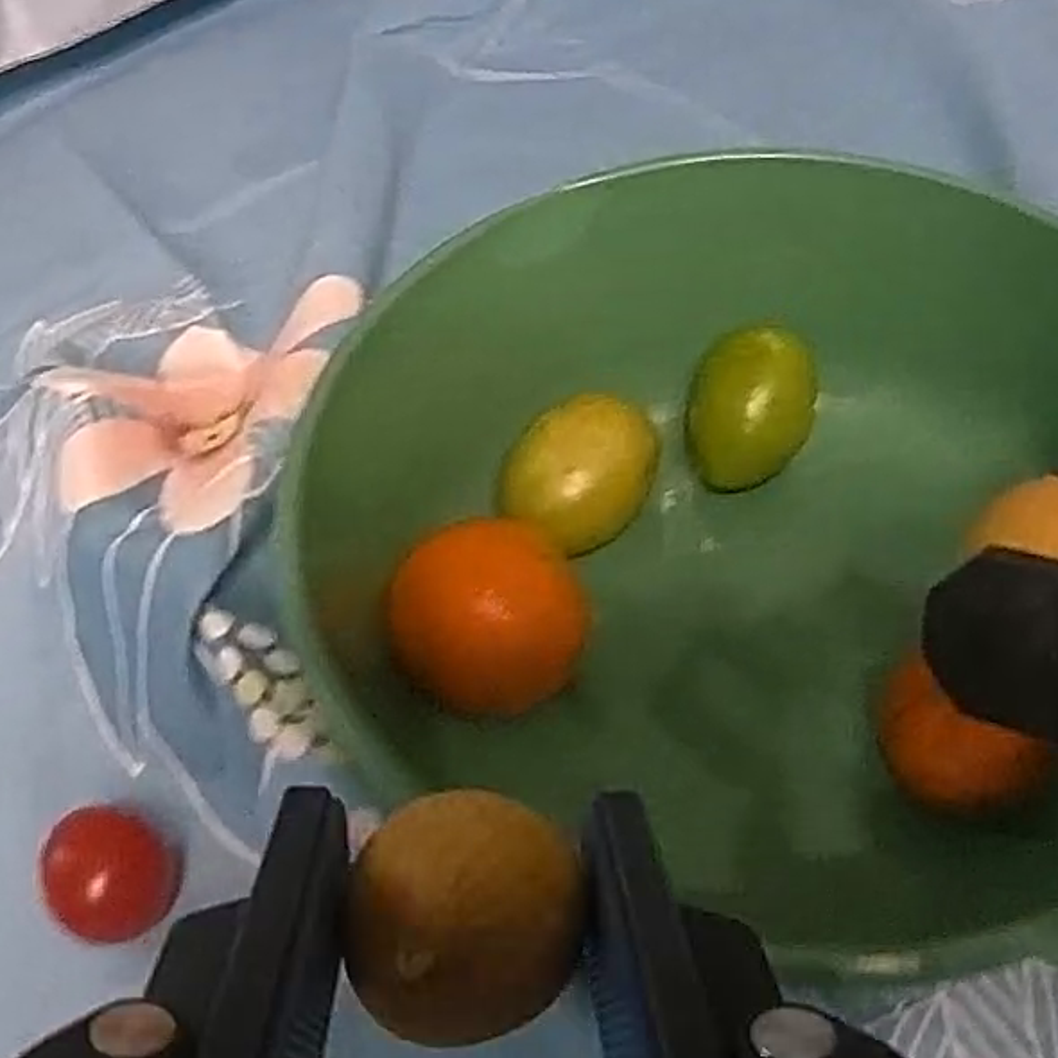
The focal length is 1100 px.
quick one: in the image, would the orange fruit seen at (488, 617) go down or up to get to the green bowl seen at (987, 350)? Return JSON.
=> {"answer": "up"}
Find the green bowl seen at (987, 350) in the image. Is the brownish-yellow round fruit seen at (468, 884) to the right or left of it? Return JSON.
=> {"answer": "left"}
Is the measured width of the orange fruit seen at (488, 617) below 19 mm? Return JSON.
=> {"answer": false}
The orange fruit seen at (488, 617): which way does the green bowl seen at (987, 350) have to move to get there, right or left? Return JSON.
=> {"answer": "left"}
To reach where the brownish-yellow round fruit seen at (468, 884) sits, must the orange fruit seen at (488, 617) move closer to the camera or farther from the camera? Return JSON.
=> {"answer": "closer"}
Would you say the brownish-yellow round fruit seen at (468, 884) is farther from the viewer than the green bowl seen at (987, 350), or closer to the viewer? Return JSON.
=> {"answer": "closer"}
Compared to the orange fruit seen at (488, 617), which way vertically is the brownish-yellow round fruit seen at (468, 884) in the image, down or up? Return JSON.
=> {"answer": "down"}
